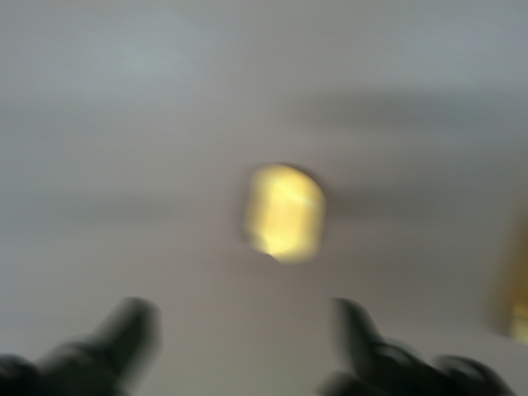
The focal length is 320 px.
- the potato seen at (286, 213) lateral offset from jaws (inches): right: 1.1
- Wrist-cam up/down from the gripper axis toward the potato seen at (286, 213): up
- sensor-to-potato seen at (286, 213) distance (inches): 11.6
